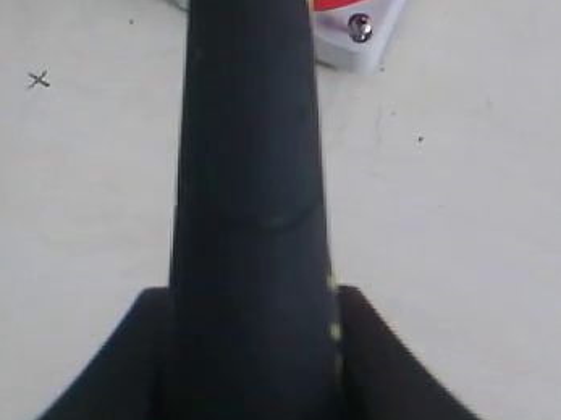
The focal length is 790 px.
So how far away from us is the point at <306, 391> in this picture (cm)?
About 8.4 cm.
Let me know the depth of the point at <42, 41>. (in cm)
Its depth is about 30.2 cm.
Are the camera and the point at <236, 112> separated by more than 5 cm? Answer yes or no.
Yes
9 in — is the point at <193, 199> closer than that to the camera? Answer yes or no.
Yes
